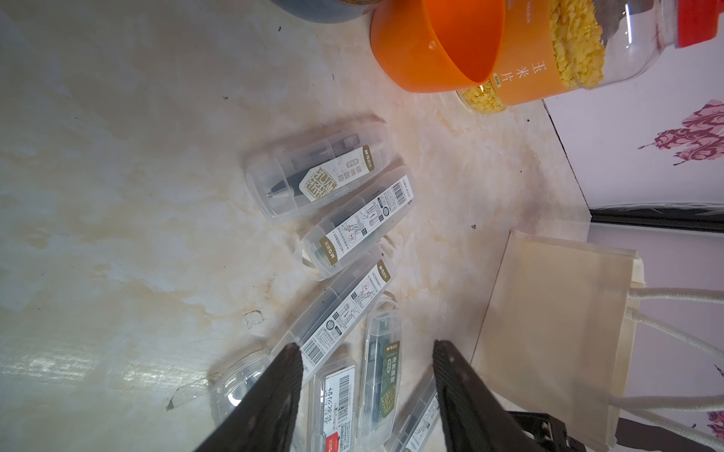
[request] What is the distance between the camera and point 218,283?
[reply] Depth: 7.0 in.
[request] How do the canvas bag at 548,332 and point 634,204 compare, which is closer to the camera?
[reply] That would be the canvas bag at 548,332.
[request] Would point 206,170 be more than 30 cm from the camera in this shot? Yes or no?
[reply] no
